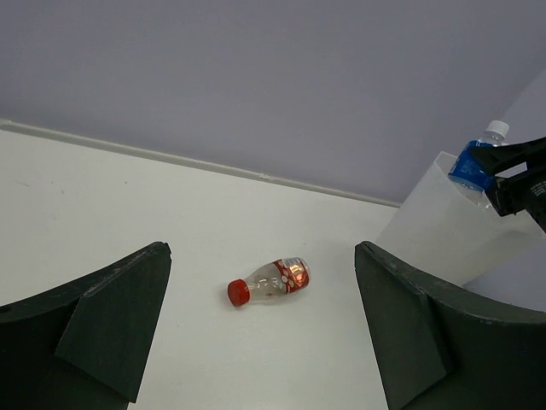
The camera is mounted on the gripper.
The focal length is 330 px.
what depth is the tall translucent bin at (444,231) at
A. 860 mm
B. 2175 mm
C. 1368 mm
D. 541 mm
D. 541 mm
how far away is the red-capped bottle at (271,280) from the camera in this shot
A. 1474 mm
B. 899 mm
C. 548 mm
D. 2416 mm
C. 548 mm
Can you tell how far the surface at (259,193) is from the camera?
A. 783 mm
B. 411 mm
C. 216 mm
A. 783 mm
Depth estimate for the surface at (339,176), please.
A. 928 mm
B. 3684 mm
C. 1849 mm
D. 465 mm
A. 928 mm
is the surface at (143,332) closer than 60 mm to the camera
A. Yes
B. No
B. No
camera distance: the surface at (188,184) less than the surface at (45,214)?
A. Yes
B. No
B. No
